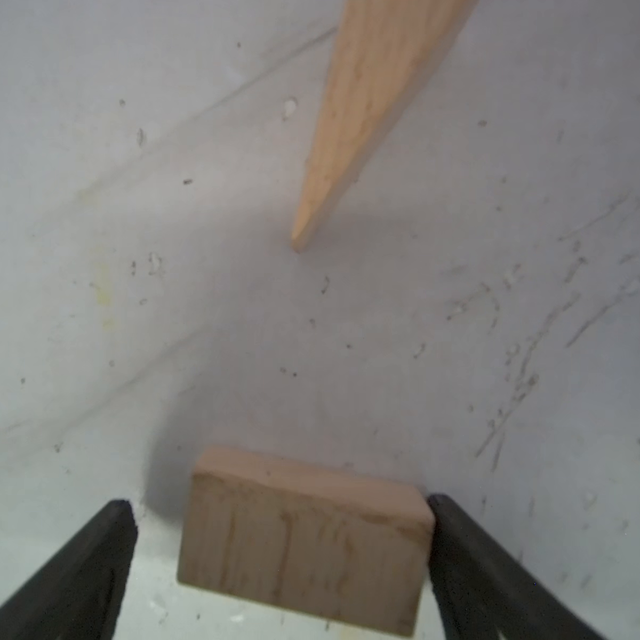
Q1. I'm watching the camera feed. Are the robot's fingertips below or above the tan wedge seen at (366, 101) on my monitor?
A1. In the photo, the robot's fingertips are below the tan wedge seen at (366, 101).

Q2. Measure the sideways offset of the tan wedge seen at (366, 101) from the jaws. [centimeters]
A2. Should be 2.2 centimeters to the right.

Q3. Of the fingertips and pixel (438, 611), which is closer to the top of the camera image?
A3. The fingertips are closer to the top edge than pixel (438, 611).

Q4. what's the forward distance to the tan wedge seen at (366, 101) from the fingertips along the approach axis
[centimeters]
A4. 3.9 centimeters in the pointing direction.

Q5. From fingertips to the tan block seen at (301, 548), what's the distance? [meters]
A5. approx 0.009 meters

